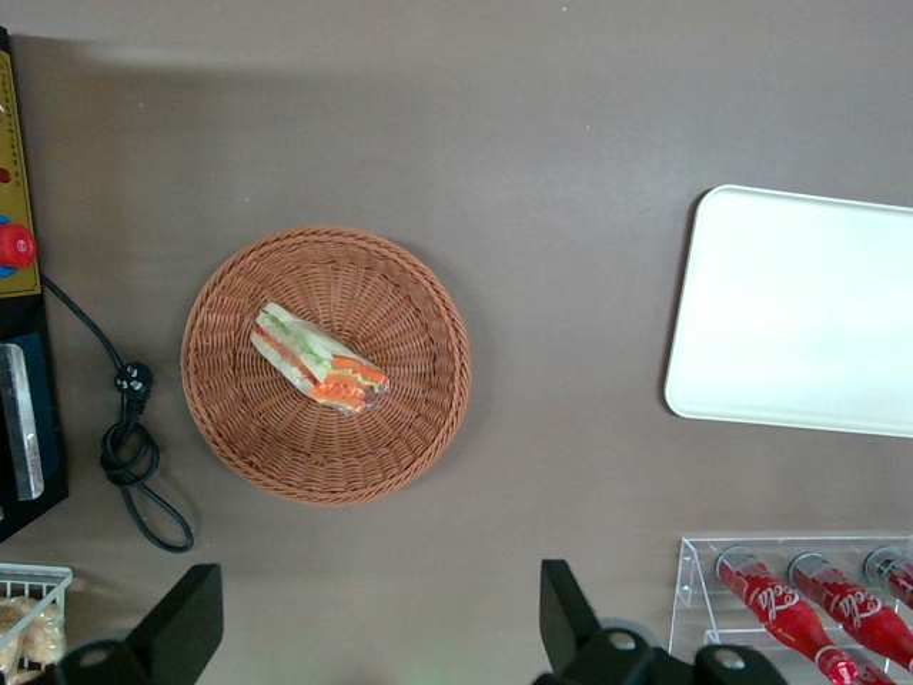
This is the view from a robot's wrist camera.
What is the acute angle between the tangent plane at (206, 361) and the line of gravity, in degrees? 48
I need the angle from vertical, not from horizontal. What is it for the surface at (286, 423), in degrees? 80
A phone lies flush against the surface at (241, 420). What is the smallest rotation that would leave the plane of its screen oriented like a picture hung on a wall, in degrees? 55
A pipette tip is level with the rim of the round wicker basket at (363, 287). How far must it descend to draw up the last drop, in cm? 3.9
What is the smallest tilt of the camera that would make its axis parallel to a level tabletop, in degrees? 82
